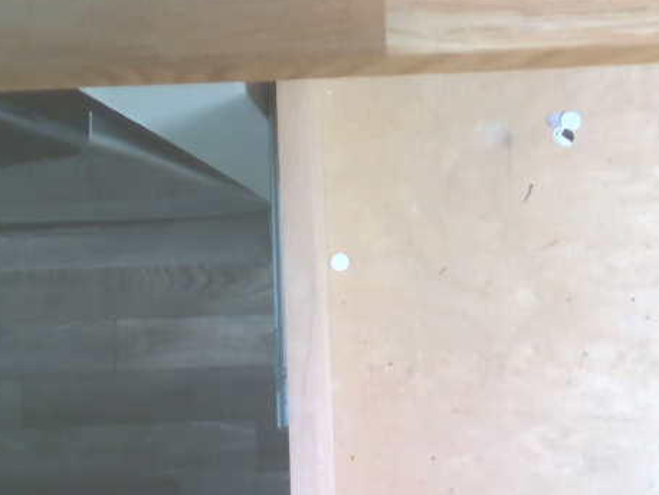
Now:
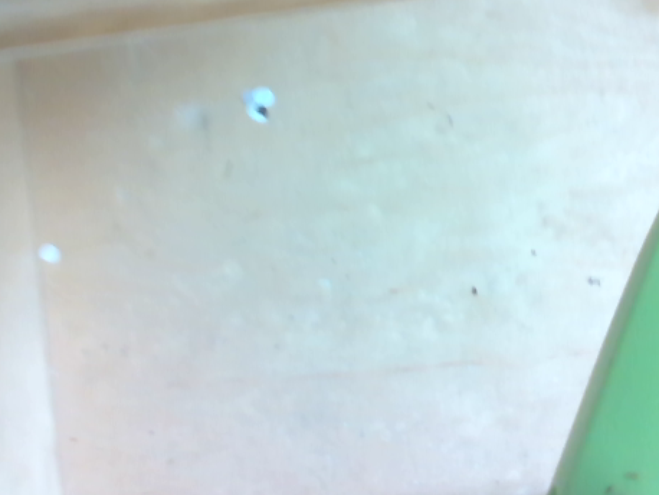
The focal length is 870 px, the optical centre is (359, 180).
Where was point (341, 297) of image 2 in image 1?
[639, 337]
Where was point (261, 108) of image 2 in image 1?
[567, 132]
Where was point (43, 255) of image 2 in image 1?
[334, 263]
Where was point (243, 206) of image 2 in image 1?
[542, 233]
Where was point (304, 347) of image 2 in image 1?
[596, 386]
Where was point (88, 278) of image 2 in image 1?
[376, 292]
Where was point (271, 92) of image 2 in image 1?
[578, 117]
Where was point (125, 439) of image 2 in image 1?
[403, 464]
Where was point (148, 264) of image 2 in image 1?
[439, 283]
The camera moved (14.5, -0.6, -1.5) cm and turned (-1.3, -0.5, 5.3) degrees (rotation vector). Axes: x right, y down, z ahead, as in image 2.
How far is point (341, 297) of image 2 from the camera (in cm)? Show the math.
In image 1: (639, 337)
Lens distortion: small
Corrected for the turn = (639, 337) rotated by (1.3, 0.5, -5.3) degrees = (659, 290)
Shift in x = 659 - 341 = 318 px
Pixels from centre = 659 - 359 = 300 px
Depth = (focal length * move right - pixels from centre * move ahead) / shift = (870 * 14.5 - 300 * (-1.5)) / 318 = (12615 - (-450)) / 318 = 13065 / 318 = 41.1 cm
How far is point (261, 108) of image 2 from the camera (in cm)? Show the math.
In image 1: (567, 132)
Lens distortion: small
Corrected for the turn = (567, 132) rotated by (1.3, 0.5, -5.3) degrees = (569, 93)
Shift in x = 569 - 261 = 308 px
Pixels from centre = 569 - 359 = 210 px
Depth = (focal length * move right - pixels from centre * move ahead) / shift = (870 * 14.5 - 210 * (-1.5)) / 308 = (12615 - (-315)) / 308 = 12930 / 308 = 42.0 cm
